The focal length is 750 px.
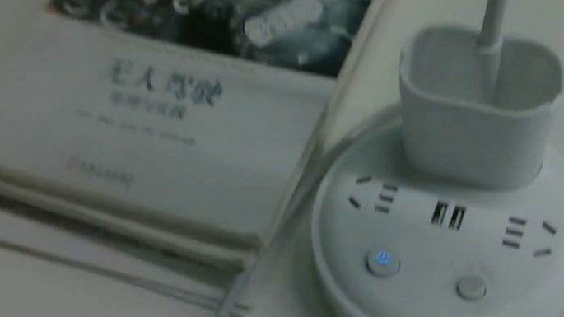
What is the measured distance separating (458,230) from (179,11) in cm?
21.4

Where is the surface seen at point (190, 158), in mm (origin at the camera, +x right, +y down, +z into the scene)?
(-46, 0, 386)

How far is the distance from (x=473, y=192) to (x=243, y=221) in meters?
0.11

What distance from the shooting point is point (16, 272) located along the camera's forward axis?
0.41 metres

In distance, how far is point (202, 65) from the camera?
0.42 metres

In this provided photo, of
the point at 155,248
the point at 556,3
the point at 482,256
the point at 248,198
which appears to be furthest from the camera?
the point at 556,3

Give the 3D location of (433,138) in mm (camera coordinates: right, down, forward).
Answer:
(70, -9, 344)

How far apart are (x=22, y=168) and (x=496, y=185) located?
0.24 m

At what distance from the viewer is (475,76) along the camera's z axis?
34.1 centimetres

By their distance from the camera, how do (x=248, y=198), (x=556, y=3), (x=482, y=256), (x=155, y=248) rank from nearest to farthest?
(x=482, y=256), (x=248, y=198), (x=155, y=248), (x=556, y=3)

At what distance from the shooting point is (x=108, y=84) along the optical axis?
0.43 m

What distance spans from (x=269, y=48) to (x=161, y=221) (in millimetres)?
119

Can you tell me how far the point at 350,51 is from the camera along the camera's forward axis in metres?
0.41

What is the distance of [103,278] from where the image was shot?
1.297 ft

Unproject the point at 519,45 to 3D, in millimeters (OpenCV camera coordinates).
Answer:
(105, -50, 330)

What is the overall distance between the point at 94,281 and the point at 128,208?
0.162ft

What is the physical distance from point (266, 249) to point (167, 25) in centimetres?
14.8

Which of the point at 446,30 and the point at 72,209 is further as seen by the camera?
the point at 72,209

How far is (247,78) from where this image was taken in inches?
16.24

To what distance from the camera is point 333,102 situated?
15.89 inches

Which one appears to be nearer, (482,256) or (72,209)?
(482,256)

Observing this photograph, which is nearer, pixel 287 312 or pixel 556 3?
pixel 287 312

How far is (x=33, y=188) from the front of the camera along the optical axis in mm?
404
